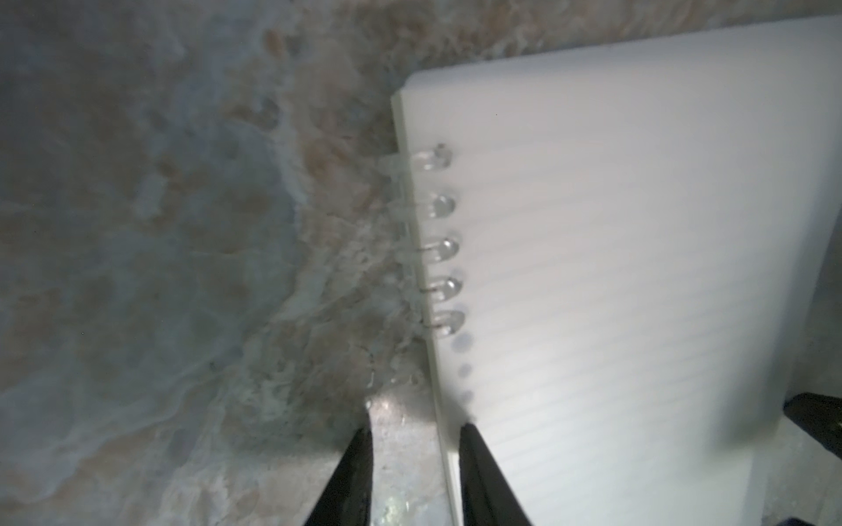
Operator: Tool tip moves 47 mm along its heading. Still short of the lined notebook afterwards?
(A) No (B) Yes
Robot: A
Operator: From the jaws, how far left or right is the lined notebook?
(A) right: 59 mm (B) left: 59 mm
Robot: A
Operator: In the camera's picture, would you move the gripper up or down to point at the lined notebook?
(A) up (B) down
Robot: A
